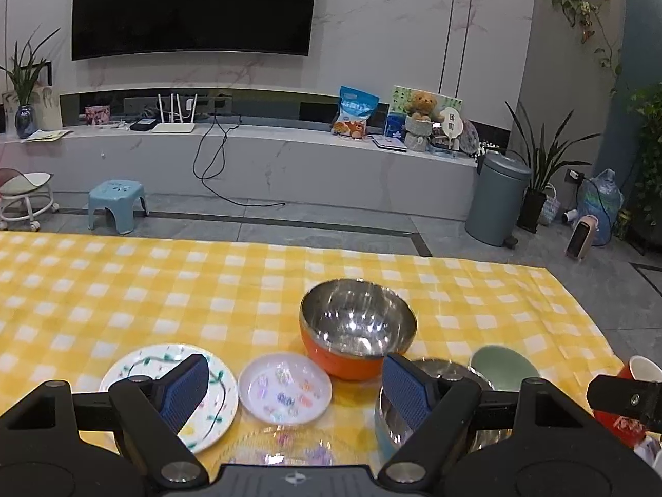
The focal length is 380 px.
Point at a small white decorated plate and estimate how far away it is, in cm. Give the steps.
Pixel: (282, 388)
Edges: (238, 389), (331, 389)
Size in the image = 331 - 238 = 93 px
True size ≈ 9.9 cm
Depth = focal length × true size / size in the image = 380 × 9.9 / 93 = 40.5 cm
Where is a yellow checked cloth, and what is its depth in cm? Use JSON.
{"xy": [28, 309], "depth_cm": 45.1}
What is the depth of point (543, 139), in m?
1.702
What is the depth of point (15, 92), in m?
1.566
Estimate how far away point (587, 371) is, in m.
0.440
